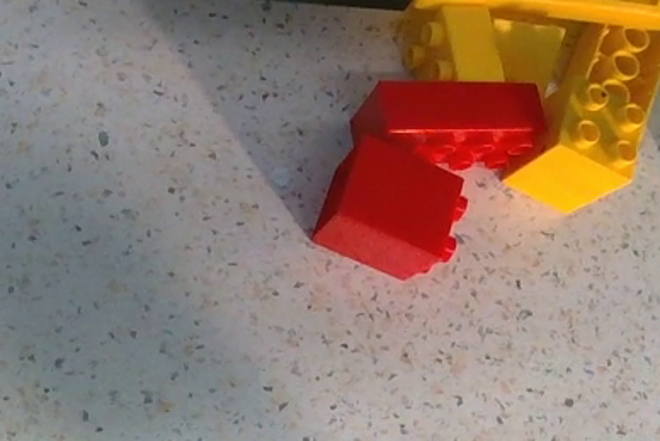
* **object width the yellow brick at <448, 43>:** 2.8 cm.
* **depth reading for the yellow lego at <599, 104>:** 25.0 cm.
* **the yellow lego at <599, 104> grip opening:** 3.4 cm.
